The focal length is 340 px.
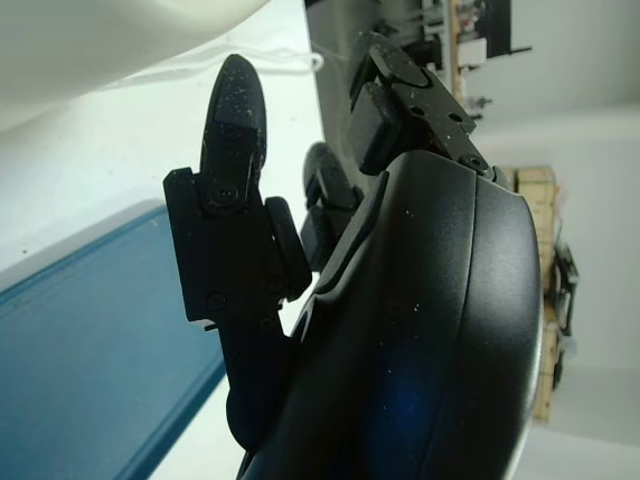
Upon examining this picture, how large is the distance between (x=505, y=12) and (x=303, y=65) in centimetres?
419.5

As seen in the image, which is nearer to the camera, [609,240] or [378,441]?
[378,441]

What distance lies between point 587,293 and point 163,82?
5.044m

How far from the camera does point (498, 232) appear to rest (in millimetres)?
70

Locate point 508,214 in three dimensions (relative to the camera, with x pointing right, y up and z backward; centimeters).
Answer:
(4.0, 0.6, -7.3)

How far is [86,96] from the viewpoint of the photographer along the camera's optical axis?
0.203m

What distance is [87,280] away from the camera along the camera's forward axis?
0.203m

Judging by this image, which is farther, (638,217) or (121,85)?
(638,217)

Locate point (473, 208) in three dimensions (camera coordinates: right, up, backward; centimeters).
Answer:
(3.2, 0.7, -7.2)

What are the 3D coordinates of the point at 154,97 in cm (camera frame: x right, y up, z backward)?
(-12.7, 11.0, -24.8)

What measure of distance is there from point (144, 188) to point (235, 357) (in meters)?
0.215

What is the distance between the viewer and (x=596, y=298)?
404.5 cm

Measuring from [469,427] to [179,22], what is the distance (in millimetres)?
98

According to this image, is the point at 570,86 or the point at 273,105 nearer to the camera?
the point at 273,105

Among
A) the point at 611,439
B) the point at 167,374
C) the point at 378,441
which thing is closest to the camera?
the point at 378,441

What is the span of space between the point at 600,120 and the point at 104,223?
4.704m

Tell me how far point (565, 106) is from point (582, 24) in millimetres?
823

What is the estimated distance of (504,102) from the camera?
154.88 inches

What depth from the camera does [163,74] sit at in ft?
0.832

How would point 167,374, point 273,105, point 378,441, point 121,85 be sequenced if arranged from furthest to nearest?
point 273,105 → point 167,374 → point 121,85 → point 378,441

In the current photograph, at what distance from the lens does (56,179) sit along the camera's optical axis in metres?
0.189

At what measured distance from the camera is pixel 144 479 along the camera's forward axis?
0.237 meters

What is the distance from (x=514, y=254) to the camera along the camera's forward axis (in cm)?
6.9
